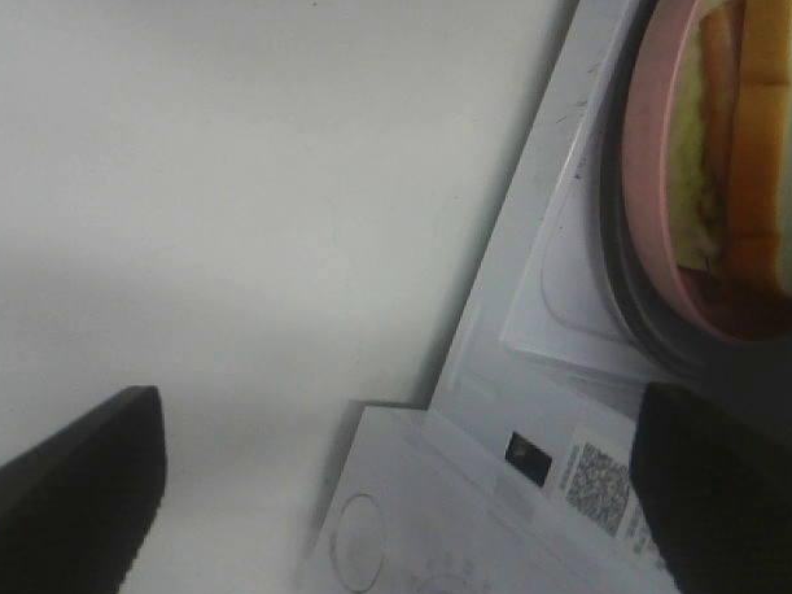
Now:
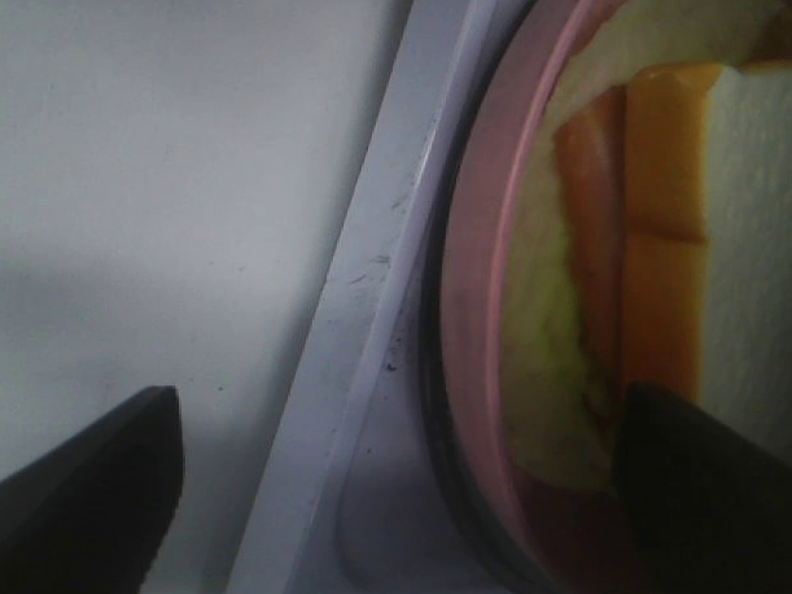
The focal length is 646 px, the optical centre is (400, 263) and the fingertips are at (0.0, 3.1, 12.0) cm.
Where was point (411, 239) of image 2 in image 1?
[599, 93]
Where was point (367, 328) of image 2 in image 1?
[570, 145]
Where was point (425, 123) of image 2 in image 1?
[612, 20]
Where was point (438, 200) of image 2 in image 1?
[617, 70]
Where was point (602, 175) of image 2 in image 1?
[726, 49]
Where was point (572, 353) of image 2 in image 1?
[695, 171]
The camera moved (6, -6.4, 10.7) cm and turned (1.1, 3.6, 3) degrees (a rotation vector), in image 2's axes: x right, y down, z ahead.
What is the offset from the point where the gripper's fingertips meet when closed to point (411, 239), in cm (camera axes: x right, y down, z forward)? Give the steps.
Same point in image 1: (599, 93)
Lens distortion: small
Without the rotation = (599, 93) rotated by (-1.1, -3.6, -3) degrees = (546, 100)
Parallax in y = 100 − 239 = -139 px
Pixels from centre = 100 − 263 = -163 px
Depth = (focal length × move down − pixels from centre × move ahead) ÷ parallax = (646 × (-6.4) − (-163) × 10.7) ÷ (-139) = (-4134.4 − (-1744.1)) ÷ (-139) = -2390.3 ÷ (-139) = 17.2 cm
Right of the camera = (x − centre x) × depth ÷ focal length = (411 − 400) × 17.2 ÷ 646 = 0.3 cm
Down from the camera = (y − centre y) × depth ÷ focal length = (239 − 263) × 17.2 ÷ 646 = -0.6 cm
From the fingertips = (right, down, depth) − fingertips = (0.3, -0.6, 17.2) − (0.0, 3.1, 12.0) = (0.3, -3.7, 5.2) cm
Would closing now pinch that exact spot? no
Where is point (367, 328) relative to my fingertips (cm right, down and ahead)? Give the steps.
Same point in image 1: (570, 145)
Lens distortion: small
Without the rotation = (570, 145) rotated by (-1.1, -3.6, -3) degrees = (521, 152)
Parallax in y = 152 − 328 = -176 px
Pixels from centre = 152 − 263 = -111 px
Depth = (focal length × move down − pixels from centre × move ahead) ÷ parallax = (646 × (-6.4) − (-111) × 10.7) ÷ (-176) = (-4134.4 − (-1187.7)) ÷ (-176) = -2946.7 ÷ (-176) = 16.7 cm
Right of the camera = (x − centre x) × depth ÷ focal length = (367 − 400) × 16.7 ÷ 646 = -0.9 cm
Down from the camera = (y − centre y) × depth ÷ focal length = (328 − 263) × 16.7 ÷ 646 = 1.7 cm
From the fingertips = (right, down, depth) − fingertips = (-0.9, 1.7, 16.7) − (0.0, 3.1, 12.0) = (-0.9, -1.4, 4.7) cm
Would closing now pinch that exact spot? no
